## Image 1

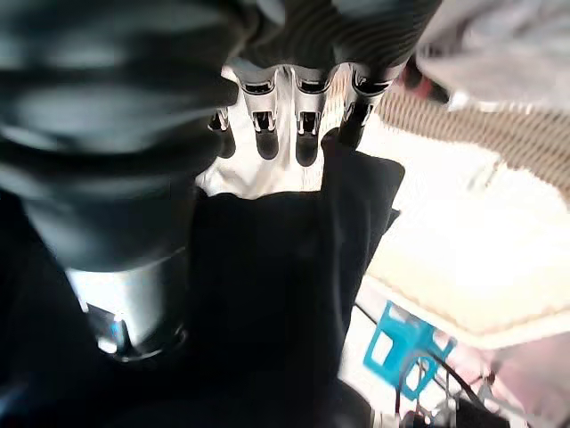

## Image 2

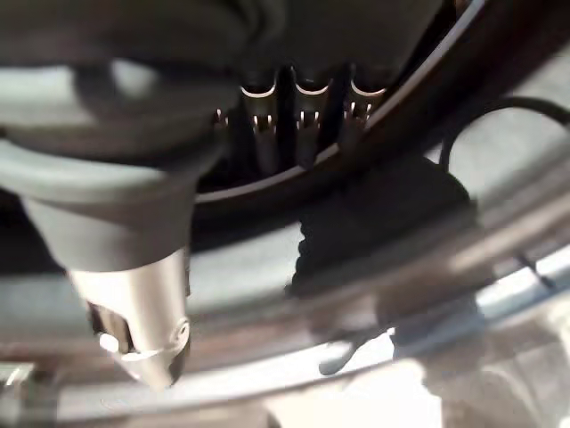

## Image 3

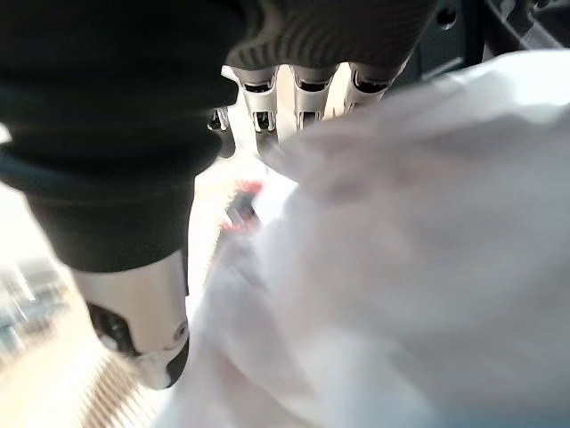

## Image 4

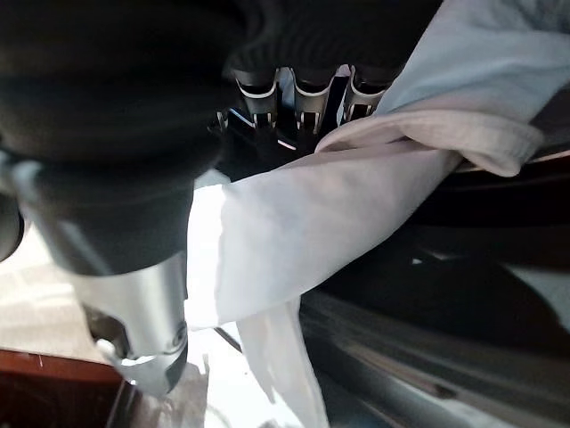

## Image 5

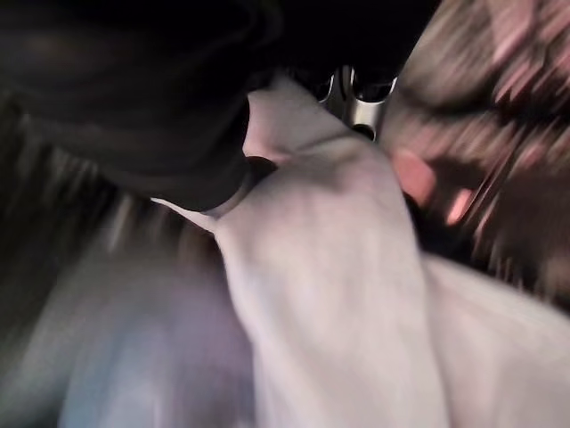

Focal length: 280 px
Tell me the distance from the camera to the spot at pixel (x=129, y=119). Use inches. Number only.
2
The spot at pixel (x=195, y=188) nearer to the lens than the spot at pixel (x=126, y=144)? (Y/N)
N
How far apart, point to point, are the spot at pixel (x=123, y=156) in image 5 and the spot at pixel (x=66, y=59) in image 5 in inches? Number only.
1
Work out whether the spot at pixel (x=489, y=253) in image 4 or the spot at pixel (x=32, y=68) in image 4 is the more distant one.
spot at pixel (x=489, y=253) in image 4
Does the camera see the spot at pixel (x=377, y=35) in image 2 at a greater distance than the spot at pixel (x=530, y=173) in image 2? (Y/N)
N
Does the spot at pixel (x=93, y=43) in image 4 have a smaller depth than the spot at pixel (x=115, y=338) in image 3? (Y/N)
Y
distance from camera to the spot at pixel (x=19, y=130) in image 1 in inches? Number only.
2
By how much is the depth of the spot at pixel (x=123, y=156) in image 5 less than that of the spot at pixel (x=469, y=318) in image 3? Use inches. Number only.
2
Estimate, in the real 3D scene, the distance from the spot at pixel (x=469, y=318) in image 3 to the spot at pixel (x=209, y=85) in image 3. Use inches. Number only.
5
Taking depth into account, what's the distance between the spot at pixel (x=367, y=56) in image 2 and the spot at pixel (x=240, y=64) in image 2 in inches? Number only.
1
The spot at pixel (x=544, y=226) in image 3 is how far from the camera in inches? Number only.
4
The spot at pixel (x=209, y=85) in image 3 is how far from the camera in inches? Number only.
2
